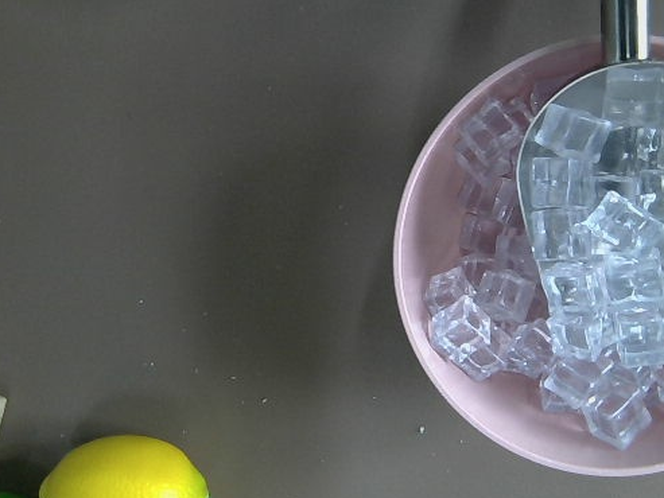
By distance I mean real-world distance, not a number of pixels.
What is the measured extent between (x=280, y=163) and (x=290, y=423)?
0.162 meters

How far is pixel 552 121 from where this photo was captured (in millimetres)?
274

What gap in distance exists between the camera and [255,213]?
0.385m

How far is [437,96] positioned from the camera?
1.211 feet

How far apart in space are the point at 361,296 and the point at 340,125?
10.6cm

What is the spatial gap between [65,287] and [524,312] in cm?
27.7

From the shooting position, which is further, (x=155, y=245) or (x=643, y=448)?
(x=155, y=245)

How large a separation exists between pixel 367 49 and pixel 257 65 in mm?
67

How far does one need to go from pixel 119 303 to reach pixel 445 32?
260mm

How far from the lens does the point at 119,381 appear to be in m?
0.401

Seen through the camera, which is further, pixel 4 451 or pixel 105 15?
pixel 4 451

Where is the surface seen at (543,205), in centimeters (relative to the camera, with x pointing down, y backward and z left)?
(-2.0, -28.6, -9.9)

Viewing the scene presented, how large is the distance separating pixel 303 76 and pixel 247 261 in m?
0.119

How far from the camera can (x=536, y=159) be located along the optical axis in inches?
11.11

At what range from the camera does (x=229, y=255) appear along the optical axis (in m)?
0.388

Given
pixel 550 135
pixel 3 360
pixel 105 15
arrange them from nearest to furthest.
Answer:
1. pixel 550 135
2. pixel 105 15
3. pixel 3 360

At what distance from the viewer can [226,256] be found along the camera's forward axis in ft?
1.275

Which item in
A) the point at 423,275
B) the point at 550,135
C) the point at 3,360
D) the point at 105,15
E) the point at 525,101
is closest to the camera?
the point at 550,135

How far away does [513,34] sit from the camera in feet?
1.188

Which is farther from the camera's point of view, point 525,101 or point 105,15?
point 105,15

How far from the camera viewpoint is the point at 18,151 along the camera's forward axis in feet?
1.286

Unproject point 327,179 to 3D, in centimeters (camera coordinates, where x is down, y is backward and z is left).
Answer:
(-4.2, -37.9, 0.2)

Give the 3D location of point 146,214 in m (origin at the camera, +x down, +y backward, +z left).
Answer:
(-0.021, -0.390, 0.114)
